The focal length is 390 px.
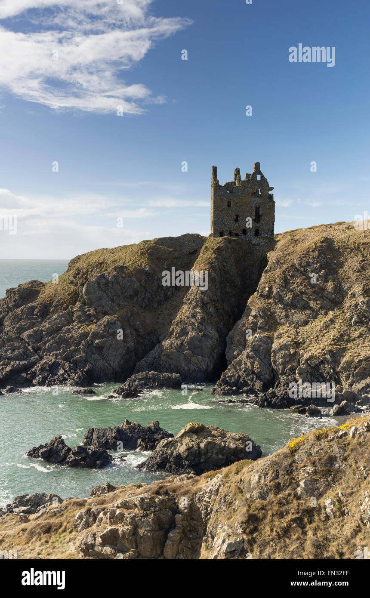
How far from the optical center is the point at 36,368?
67.8m

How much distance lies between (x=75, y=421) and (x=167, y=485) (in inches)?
1205

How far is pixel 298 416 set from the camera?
49.8 metres

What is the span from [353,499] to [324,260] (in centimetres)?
5671

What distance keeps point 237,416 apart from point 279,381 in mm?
11422

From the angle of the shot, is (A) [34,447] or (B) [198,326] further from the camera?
(B) [198,326]

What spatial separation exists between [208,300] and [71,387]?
2867 cm

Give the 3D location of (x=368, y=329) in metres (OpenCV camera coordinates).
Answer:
(27.67, 4.63, 58.19)

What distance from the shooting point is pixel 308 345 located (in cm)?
5900

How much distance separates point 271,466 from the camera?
19.0 metres

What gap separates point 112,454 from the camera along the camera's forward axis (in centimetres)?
4084

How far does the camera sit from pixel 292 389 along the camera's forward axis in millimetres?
55812

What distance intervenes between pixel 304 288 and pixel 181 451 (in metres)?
39.9

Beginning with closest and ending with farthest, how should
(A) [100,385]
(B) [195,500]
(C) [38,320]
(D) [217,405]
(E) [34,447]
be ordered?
1. (B) [195,500]
2. (E) [34,447]
3. (D) [217,405]
4. (A) [100,385]
5. (C) [38,320]

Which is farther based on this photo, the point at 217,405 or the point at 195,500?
the point at 217,405

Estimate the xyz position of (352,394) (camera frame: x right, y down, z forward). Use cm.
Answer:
(2212, 1267, 5119)

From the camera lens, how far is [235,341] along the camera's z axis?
66000 mm

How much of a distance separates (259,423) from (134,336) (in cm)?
3189

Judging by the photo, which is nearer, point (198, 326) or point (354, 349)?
point (354, 349)

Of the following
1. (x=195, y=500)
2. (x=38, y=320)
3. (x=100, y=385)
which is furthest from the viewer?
(x=38, y=320)

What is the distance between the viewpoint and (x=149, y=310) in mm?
78375

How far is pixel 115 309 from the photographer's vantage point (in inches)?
2975
